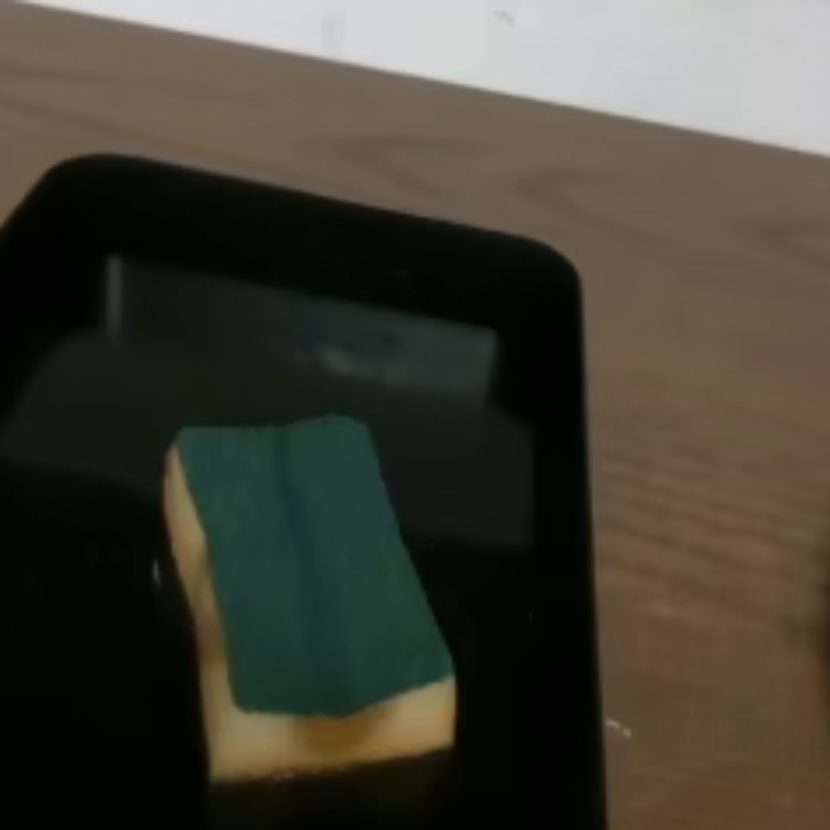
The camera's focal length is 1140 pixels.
The sponge measures 0.05 m across.
Lengthwise, the sponge comes in at around 0.09 m.
By my estimate, the sponge is 0.26 m from the camera.
